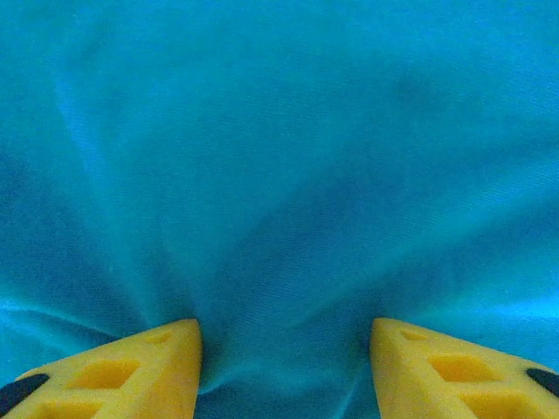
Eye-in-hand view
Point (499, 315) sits 8.9 centimetres from the camera.
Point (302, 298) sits 8.3 centimetres from the camera.
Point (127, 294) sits 8.4 centimetres from the camera.
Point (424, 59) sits 7.5 centimetres from the camera.
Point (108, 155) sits 7.6 centimetres from the camera.
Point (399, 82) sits 7.4 centimetres from the camera.
